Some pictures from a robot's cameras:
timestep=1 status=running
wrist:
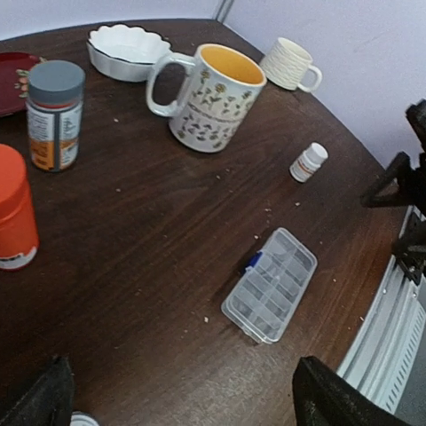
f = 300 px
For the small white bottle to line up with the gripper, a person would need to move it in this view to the left.
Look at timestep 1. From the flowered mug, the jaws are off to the left as seen in the photo.
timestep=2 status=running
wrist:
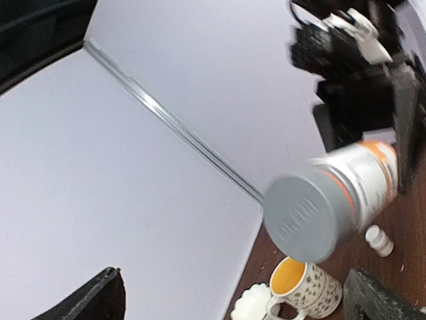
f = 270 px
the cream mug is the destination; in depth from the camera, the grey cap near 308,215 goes farther
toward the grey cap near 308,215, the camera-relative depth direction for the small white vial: closer
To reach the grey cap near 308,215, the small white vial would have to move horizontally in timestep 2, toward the left.
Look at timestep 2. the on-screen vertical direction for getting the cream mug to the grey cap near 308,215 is up
